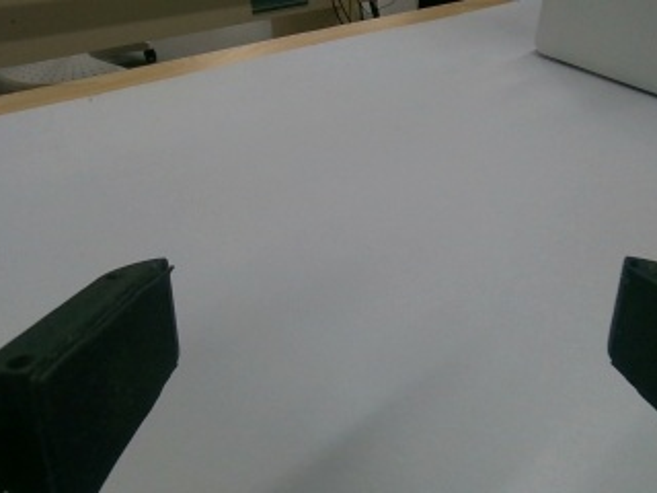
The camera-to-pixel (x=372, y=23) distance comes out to 53.4cm.
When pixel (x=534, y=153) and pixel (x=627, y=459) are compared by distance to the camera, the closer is pixel (x=627, y=459).
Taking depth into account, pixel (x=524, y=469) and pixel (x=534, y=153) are 21.1cm apart.
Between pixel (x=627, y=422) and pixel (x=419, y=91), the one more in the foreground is pixel (x=627, y=422).
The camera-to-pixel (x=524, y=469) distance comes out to 14.2cm.
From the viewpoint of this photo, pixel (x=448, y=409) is 15.8cm away.
